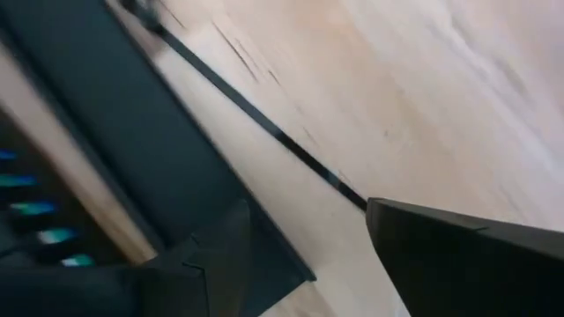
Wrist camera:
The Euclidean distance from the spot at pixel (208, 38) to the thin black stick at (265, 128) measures 2.1 inches.
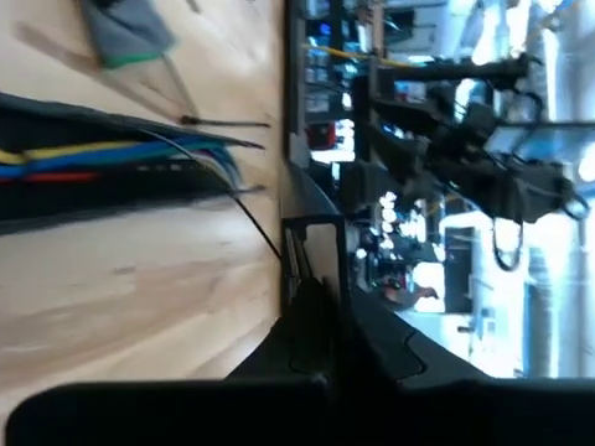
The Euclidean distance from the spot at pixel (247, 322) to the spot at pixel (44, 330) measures 13.3 inches.
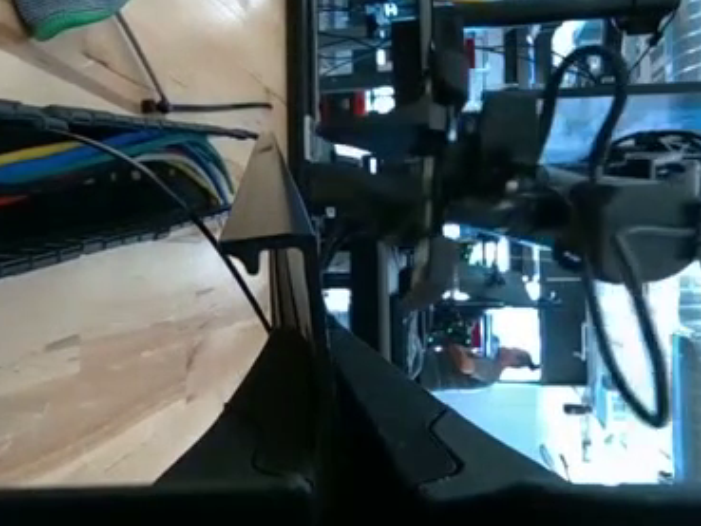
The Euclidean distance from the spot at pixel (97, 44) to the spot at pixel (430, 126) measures 8.8 inches.
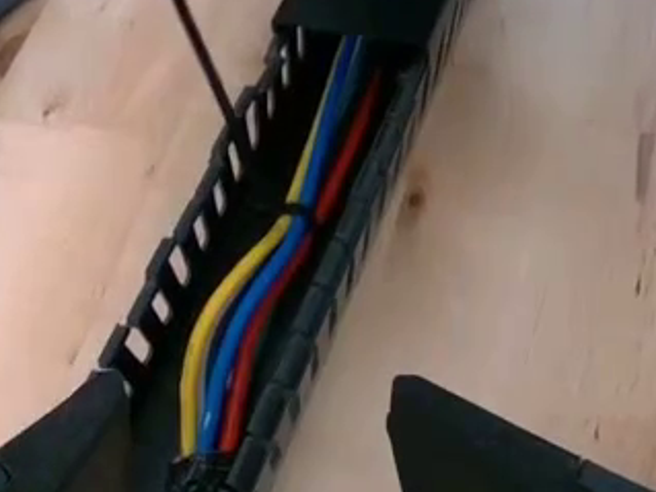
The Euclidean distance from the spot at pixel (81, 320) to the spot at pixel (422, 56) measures 5.6 inches.
